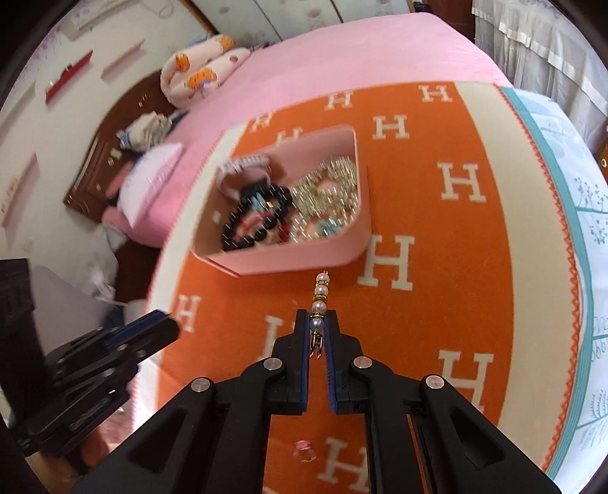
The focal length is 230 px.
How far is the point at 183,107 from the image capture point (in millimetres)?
1492

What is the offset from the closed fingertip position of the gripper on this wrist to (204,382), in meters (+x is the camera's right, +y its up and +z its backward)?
(-0.036, -0.003, 0.067)

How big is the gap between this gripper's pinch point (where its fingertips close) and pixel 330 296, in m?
0.081

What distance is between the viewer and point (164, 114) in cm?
147.4

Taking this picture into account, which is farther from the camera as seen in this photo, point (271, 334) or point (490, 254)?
point (271, 334)

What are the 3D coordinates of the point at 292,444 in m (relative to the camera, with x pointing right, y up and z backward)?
(-0.020, -0.170, -0.166)

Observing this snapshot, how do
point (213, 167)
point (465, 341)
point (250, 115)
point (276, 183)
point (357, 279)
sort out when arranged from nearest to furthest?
point (465, 341)
point (357, 279)
point (276, 183)
point (213, 167)
point (250, 115)

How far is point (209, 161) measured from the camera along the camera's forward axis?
42.9cm

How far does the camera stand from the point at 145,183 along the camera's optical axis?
2.577 feet

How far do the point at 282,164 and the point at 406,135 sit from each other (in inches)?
6.36

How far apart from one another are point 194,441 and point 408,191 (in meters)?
0.248

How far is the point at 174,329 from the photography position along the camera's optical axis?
145 mm

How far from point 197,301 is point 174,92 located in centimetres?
204.3

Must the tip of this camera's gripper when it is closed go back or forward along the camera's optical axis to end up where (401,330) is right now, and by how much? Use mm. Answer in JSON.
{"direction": "forward", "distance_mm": 45}

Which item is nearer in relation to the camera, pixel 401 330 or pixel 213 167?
pixel 401 330

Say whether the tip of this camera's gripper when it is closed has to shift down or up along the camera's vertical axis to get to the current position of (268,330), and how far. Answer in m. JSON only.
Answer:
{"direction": "down", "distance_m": 0.033}

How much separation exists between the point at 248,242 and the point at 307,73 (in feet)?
2.995

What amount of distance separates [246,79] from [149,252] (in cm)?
124.3

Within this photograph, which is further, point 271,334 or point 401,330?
point 271,334

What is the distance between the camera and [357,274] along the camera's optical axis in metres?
0.207

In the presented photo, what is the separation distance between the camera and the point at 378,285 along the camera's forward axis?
19.6 cm

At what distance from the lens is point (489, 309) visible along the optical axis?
148mm

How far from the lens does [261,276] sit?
0.250 m

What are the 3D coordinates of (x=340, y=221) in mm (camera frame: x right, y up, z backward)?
(26, 38, -225)

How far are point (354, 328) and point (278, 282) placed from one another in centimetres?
9.2

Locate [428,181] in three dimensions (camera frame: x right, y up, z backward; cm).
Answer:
(11.9, 8.1, -21.2)

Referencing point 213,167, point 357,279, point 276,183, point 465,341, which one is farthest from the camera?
point 213,167
